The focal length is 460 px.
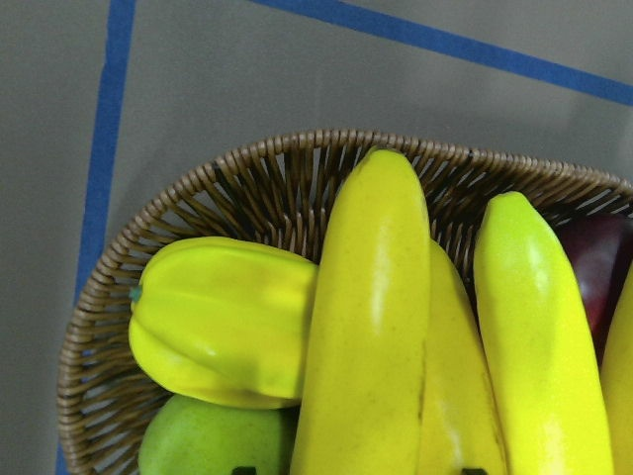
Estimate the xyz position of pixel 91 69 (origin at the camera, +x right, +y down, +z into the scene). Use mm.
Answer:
(-95, -70, 192)

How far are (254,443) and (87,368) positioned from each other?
0.077m

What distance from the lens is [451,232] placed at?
0.222 meters

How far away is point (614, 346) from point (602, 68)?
0.151 meters

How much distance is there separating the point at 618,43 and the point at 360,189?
0.186 m

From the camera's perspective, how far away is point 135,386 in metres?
0.206

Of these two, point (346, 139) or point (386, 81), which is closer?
point (346, 139)

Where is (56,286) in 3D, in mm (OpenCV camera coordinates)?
(-119, 23, 208)

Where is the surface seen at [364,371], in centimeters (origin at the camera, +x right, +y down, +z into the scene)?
(1.4, 3.9, 13.2)

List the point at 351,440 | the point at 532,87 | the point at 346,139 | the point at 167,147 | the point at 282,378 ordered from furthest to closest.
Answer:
the point at 532,87, the point at 167,147, the point at 346,139, the point at 282,378, the point at 351,440

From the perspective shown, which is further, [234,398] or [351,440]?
[234,398]

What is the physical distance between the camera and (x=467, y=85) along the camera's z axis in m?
0.225

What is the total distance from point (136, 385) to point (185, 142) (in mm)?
112

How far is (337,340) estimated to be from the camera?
0.447ft

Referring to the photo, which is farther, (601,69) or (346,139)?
(601,69)

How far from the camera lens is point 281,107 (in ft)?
0.689

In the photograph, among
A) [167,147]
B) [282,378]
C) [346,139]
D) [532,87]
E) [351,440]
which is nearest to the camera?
[351,440]

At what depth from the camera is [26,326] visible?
8.22 inches

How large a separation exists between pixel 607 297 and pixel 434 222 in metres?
0.078

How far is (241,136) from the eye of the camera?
0.687 feet

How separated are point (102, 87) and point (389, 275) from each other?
0.484ft

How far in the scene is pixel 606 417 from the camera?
16.1cm

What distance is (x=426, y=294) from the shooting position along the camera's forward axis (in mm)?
141
